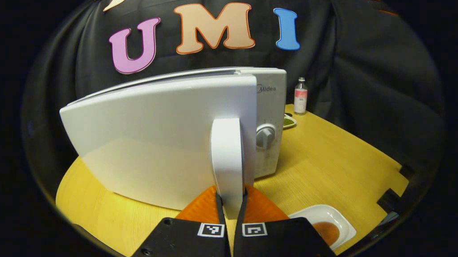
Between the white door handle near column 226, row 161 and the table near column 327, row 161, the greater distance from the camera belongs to the table.
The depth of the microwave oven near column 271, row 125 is 21 centimeters.
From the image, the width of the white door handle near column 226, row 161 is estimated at 2 centimeters.
